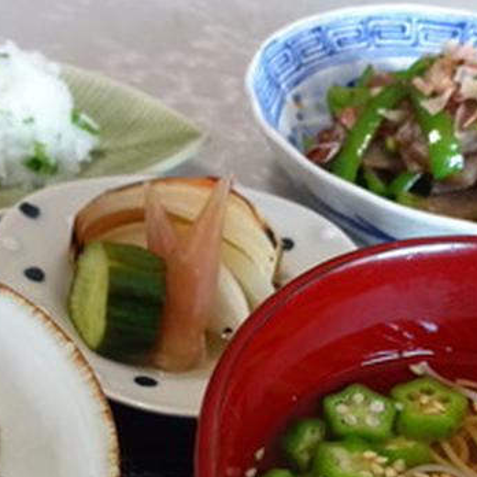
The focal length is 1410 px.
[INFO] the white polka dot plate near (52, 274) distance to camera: 407 mm
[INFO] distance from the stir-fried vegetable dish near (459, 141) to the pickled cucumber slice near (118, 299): 136 mm
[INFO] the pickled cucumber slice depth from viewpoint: 386 mm
